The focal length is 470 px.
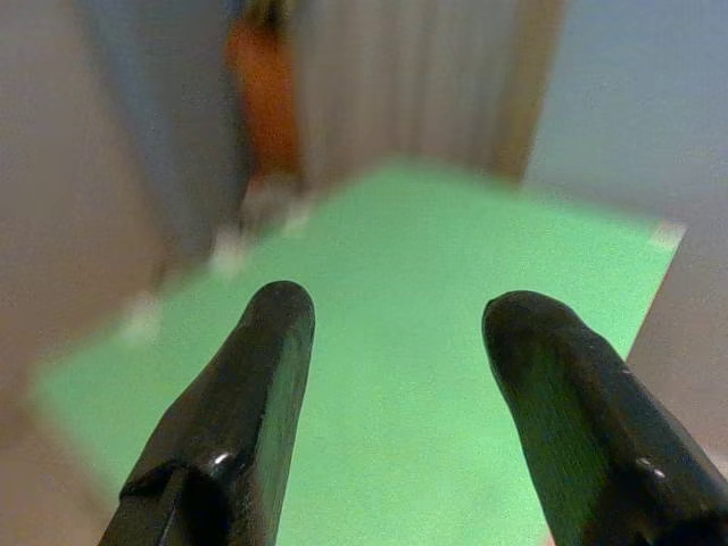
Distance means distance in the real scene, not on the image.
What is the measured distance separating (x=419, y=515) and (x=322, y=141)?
75.2cm

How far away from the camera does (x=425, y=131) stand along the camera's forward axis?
0.819 m

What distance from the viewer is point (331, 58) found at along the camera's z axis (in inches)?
32.28

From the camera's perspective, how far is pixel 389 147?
0.861m

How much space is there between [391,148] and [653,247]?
1.588 ft

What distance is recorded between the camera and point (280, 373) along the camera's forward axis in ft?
0.233

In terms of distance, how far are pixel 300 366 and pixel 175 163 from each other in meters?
0.955

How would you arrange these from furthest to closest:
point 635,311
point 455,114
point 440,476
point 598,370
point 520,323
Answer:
1. point 455,114
2. point 635,311
3. point 440,476
4. point 520,323
5. point 598,370

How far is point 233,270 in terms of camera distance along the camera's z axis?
524mm

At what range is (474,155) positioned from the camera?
0.807 metres

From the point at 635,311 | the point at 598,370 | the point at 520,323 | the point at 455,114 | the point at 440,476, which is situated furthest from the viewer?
the point at 455,114

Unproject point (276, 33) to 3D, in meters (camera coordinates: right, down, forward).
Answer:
(-0.175, -0.464, 0.884)

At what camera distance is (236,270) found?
1.718 ft

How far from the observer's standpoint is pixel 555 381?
7.3 centimetres

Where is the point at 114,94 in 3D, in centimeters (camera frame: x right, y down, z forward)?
(-44.1, -31.5, 80.1)

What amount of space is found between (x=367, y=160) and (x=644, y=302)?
57.4cm

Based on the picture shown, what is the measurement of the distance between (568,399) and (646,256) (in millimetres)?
519

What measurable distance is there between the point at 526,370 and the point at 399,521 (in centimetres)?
25.8

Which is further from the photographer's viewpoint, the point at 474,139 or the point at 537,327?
the point at 474,139

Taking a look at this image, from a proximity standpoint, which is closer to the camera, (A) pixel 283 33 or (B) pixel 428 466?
(B) pixel 428 466

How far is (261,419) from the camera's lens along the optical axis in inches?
2.43

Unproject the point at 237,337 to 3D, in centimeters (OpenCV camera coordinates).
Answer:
(-2.2, 1.0, 7.7)

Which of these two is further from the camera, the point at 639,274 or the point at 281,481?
the point at 639,274
